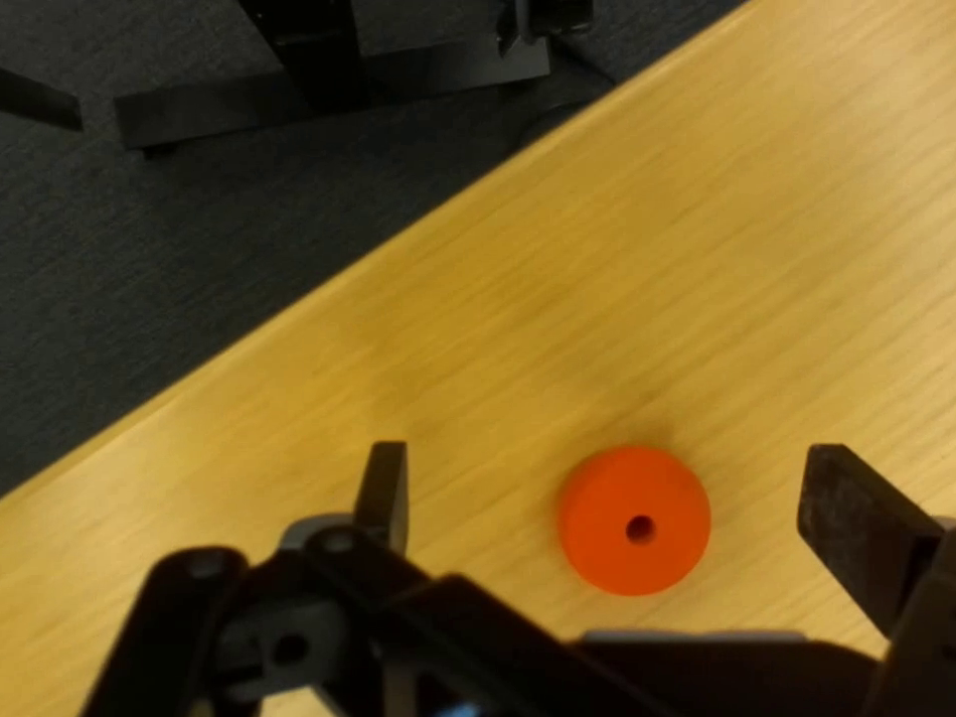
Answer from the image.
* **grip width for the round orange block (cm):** 3.7
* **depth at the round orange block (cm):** 17.9
